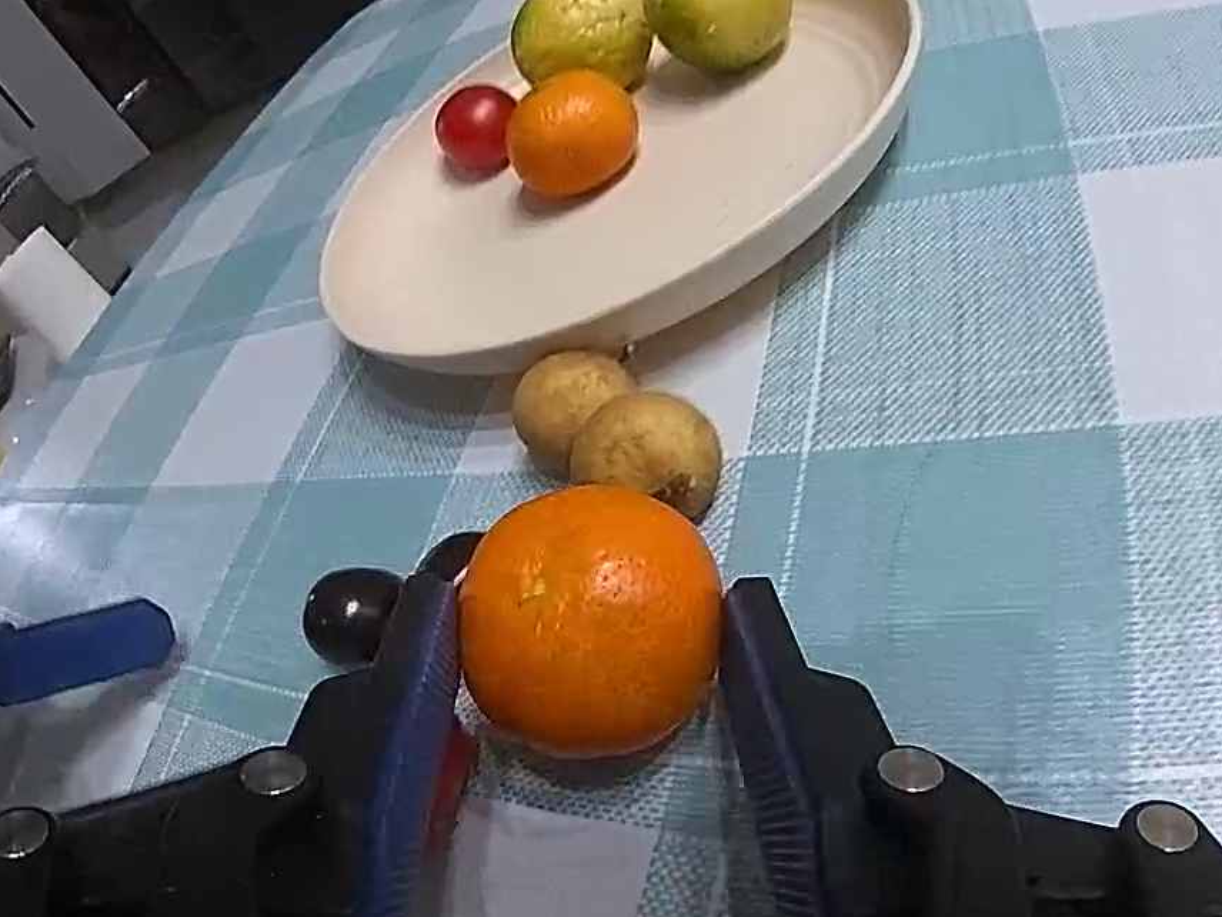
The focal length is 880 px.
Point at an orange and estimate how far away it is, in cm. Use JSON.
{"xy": [588, 600], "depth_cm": 11.2}
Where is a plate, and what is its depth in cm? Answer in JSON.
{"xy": [446, 272], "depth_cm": 27.6}
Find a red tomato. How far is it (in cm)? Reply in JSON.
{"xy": [470, 123], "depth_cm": 29.2}
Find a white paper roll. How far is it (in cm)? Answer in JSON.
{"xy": [42, 284], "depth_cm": 62.2}
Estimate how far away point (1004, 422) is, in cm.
14.8
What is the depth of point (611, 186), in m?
0.261
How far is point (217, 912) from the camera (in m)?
0.057
